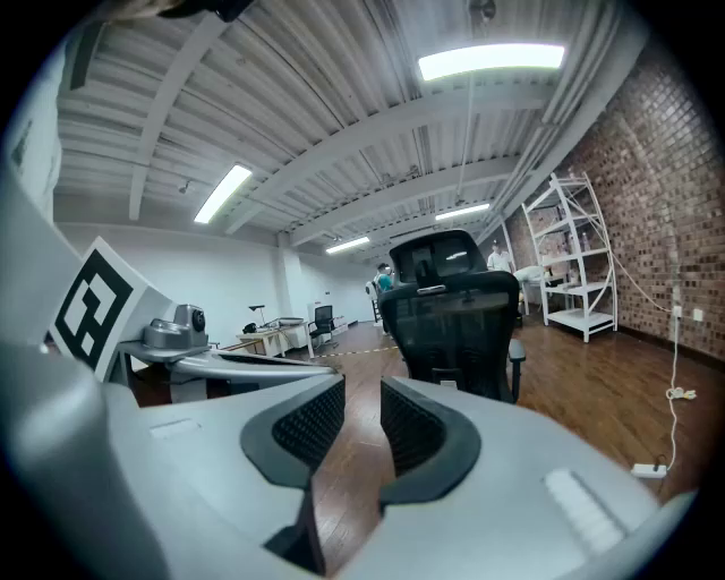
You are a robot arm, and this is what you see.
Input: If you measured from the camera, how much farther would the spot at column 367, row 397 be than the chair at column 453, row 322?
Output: 1.04 meters.
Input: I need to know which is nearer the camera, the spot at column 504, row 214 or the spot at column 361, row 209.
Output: The spot at column 361, row 209.
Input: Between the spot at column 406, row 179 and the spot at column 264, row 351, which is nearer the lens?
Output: The spot at column 264, row 351.
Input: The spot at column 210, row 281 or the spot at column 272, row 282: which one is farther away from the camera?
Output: The spot at column 272, row 282.
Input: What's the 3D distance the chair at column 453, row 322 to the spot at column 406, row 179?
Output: 3.17 meters.
